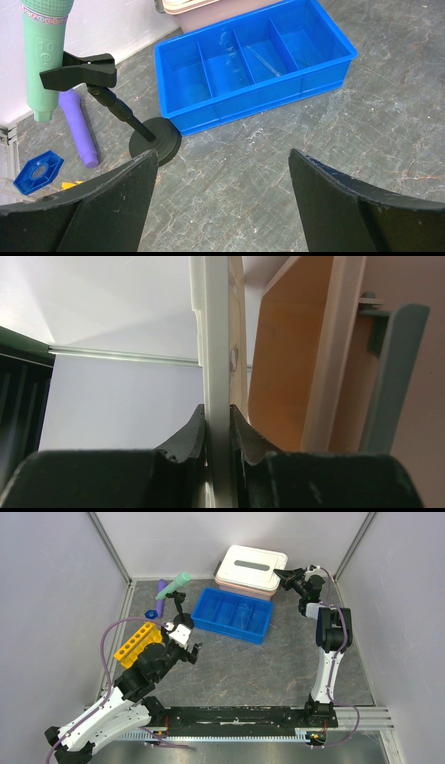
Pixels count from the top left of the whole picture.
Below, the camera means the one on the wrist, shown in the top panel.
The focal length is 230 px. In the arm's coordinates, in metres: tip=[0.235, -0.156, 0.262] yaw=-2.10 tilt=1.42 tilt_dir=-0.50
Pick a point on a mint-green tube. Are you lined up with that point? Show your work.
Mint-green tube: at (45, 58)
Spot straight below the gripper: (257, 216)
Offset right in the image ≈ -0.193 m
Offset up in the image ≈ 0.126 m
Image right, in the arm's axes = (cos(yaw), sin(yaw)) = (cos(-2.10), sin(-2.10)) = (-0.505, -0.863)
Image up, in the arm's axes = (-sin(yaw), cos(yaw)) = (0.863, -0.505)
Move = offset right × image right + offset up × image up = -0.193 × (-0.505, -0.863) + 0.126 × (0.863, -0.505) = (0.206, 0.103) m
Target = tip + move = (0.235, -0.156) + (0.206, 0.103) = (0.441, -0.053) m
Distance to move = √(0.206² + 0.103²) = 0.230 m
Lined up (within 0.02 m)? 0.230 ≥ 0.02, so no
